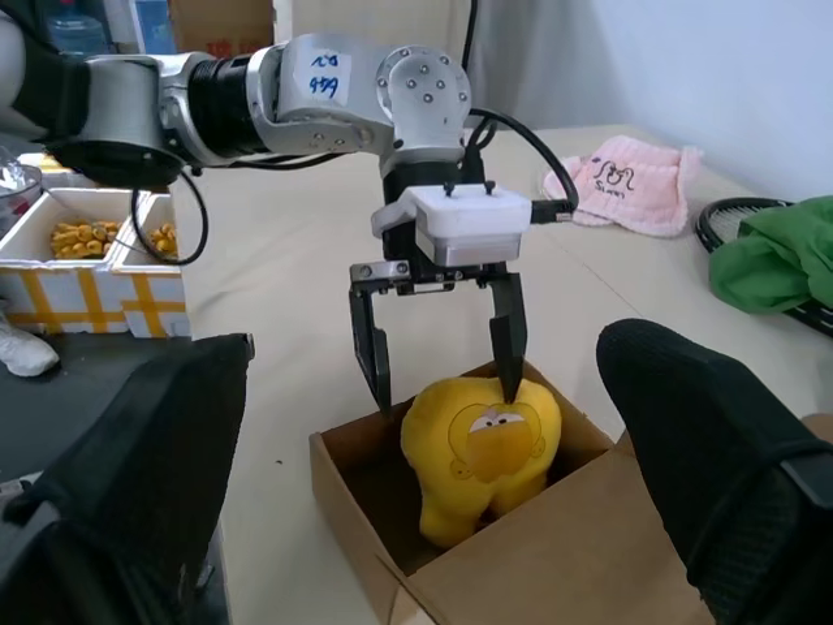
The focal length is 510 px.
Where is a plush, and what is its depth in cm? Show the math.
Position in the image: (482, 452)
Edge pixels: (415, 470), (558, 438)
Apparent size = sqrt((558 - 415)^2 + (470 - 438)^2) = 147 px
Physical size: about 8.3 cm
Depth = focal length * physical size / apparent size = 510 * 8.3 / 147 = 28.8 cm
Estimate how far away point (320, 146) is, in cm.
30.0
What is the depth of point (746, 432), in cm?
6.2
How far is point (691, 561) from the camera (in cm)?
7.0
